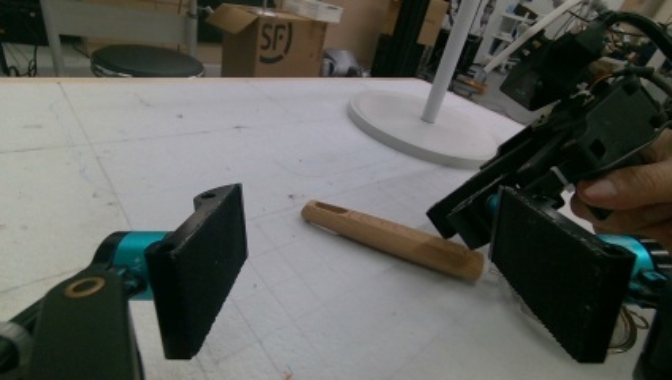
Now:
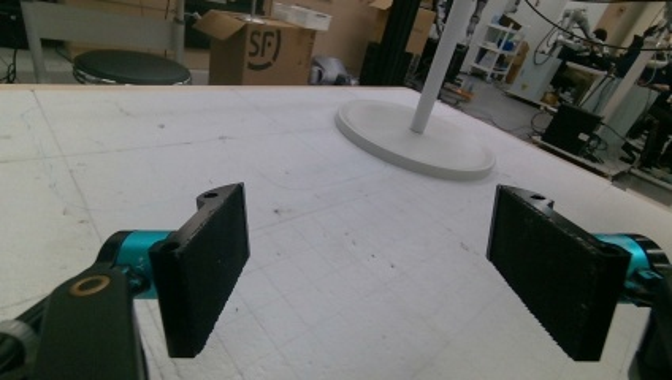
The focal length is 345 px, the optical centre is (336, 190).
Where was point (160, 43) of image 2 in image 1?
[174, 38]
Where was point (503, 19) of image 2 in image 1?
[518, 9]
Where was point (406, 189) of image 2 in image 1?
[417, 177]
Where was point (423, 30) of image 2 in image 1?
[436, 21]
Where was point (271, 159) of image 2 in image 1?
[285, 147]
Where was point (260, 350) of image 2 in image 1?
[278, 322]
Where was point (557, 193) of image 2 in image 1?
hidden
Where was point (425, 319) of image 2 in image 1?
[434, 298]
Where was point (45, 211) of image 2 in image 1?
[76, 194]
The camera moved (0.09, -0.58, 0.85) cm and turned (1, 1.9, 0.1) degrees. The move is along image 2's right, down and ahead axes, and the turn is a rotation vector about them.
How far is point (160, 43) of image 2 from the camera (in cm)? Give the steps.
Same point in image 1: (174, 38)
Lens distortion: small
Without the rotation = (174, 38) rotated by (-1, -1.9, -0.1) degrees = (161, 43)
Parallax in x = 161 - 160 = 1 px, too small to triangulate
Estimated depth ~ 174.8 cm
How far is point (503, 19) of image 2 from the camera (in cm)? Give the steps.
Same point in image 1: (518, 9)
Lens distortion: small
Without the rotation = (518, 9) rotated by (-1, -1.9, -0.1) degrees = (502, 19)
Parallax in x = 502 - 503 = -1 px, too small to triangulate
Estimated depth ~ 371.6 cm
